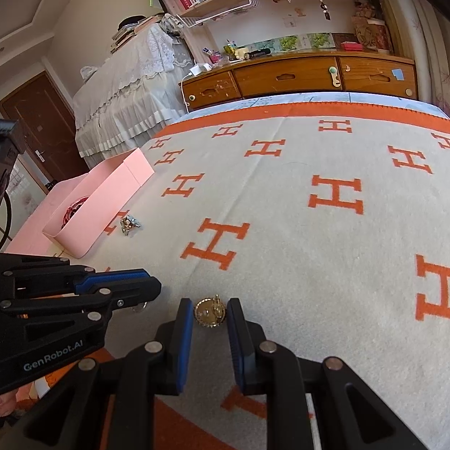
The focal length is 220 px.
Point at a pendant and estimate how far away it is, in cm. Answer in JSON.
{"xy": [209, 313], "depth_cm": 12.5}
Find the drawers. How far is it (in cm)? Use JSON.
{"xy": [298, 80], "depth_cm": 67.5}
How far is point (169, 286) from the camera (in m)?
0.164
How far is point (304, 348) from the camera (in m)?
0.098
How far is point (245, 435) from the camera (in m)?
0.079
